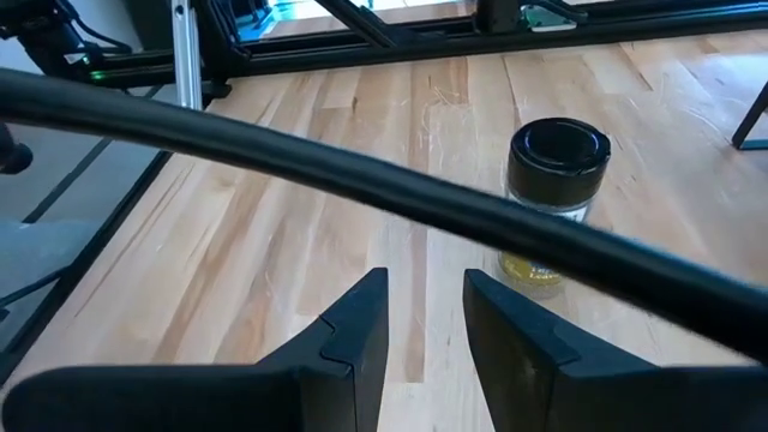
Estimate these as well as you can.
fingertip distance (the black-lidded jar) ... 11 cm
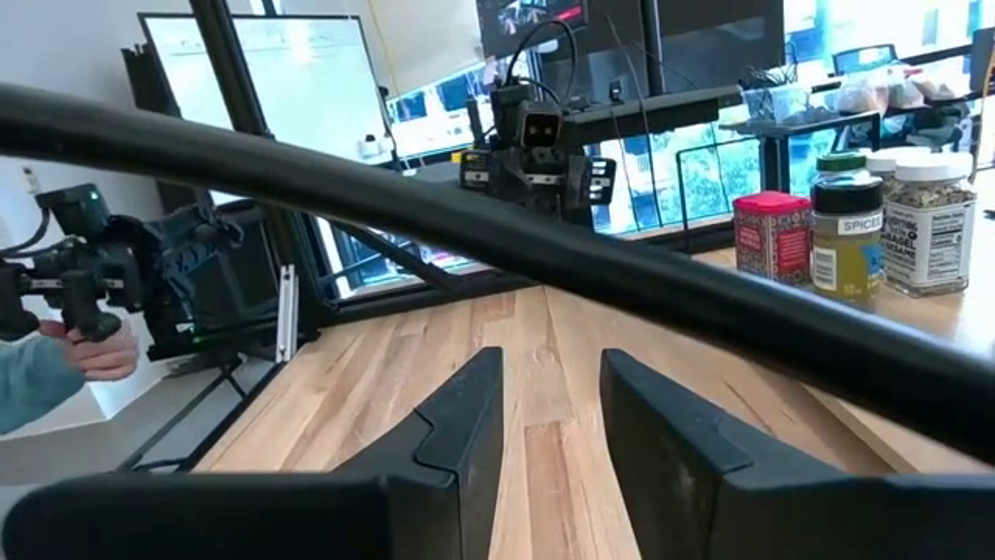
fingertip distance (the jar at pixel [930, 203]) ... 42 cm
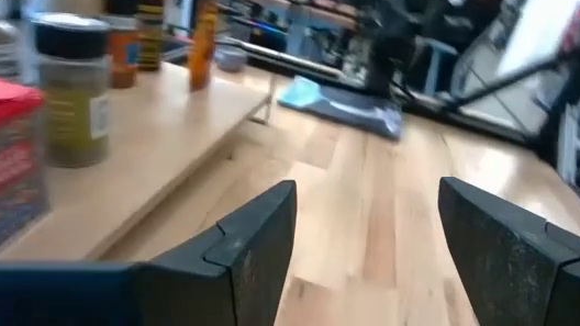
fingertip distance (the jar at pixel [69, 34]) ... 24 cm
